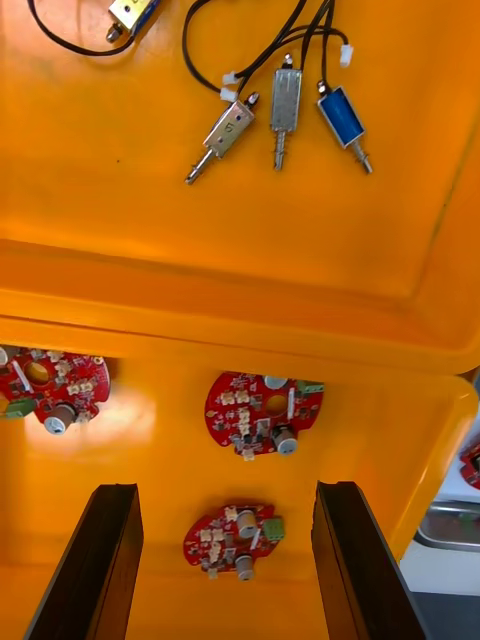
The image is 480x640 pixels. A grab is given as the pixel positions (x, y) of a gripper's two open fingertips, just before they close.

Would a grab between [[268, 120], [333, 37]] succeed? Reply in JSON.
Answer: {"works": false, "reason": "misses"}

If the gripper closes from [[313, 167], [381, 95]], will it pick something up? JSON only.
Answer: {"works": true}

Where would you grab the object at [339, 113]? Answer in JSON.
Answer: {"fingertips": [[315, 149], [371, 106]]}

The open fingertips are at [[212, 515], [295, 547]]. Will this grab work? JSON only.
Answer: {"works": false, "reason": "finger_hits_object"}

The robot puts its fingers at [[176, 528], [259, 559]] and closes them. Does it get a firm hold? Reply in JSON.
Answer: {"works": true}

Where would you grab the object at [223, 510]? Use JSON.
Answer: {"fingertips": [[184, 517], [265, 553]]}

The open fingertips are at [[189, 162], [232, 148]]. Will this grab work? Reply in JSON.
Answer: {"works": false, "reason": "too_narrow"}

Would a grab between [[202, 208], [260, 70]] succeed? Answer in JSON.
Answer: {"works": false, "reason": "blocked"}

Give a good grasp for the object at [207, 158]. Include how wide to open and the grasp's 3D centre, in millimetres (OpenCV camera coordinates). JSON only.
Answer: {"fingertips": [[189, 125], [252, 157]], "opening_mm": 40, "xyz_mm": [-5, -98, 227]}

